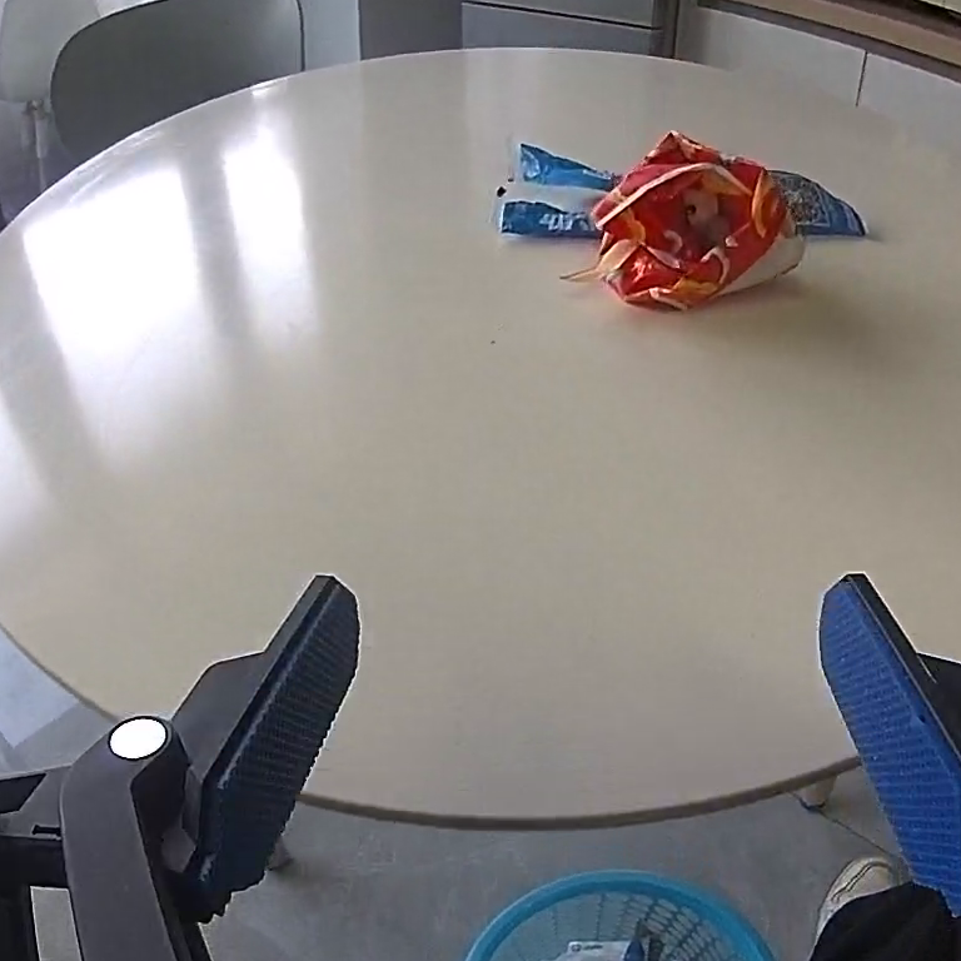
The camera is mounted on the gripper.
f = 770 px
### Is the red snack bag located at column 697, row 222 narrow enough to grasp if the fingers open to 0.049 meters?
nope

### In the image, should the red snack bag located at column 697, row 222 move up or down to reach the blue basket located at column 586, row 916?
down

### Imagine the robot picked up the red snack bag located at column 697, row 222 and placed it at the blue basket located at column 586, row 916. Would it have moved the object closer to the camera or farther from the camera?
farther

### Would moving the red snack bag located at column 697, row 222 left or right bring it to the horizontal centre of the image?
left

